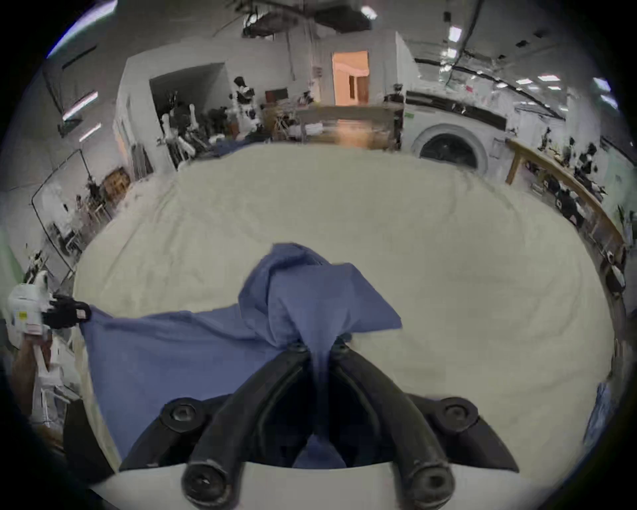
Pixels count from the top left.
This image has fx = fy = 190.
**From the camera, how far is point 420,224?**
That's 29.3 cm.

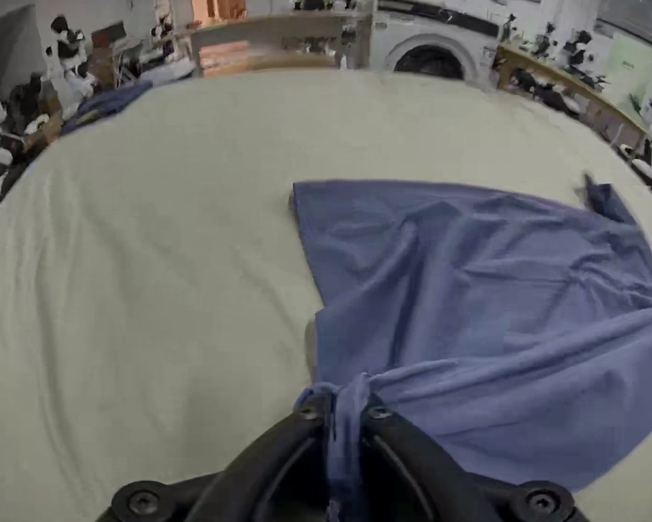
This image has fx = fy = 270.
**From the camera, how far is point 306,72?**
That's 62.2 cm.

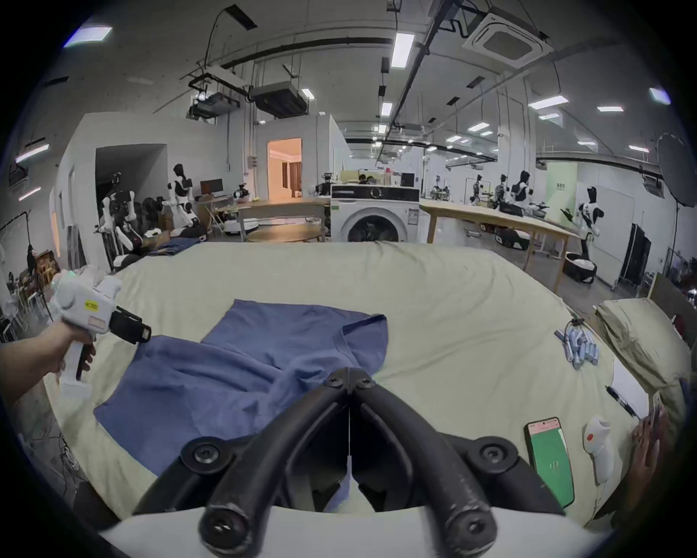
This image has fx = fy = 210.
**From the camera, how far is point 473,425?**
That's 20.2 cm.

